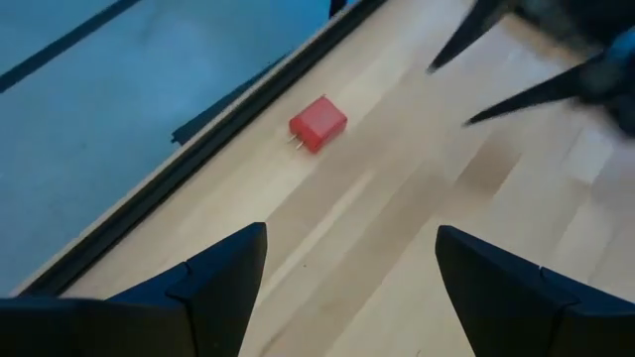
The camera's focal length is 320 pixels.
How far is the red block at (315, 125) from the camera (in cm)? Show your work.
Actual span: about 5.9 cm
Endpoints: (299, 139), (337, 108)
Span in pixels = sqrt((337 - 299)^2 + (139 - 108)^2) = 49 px
Distance = focal length * actual span / span in pixels = 320 * 5.9 / 49 = 38.5 cm
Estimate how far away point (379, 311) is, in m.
0.341
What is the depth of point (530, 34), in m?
0.492
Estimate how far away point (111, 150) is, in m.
1.244
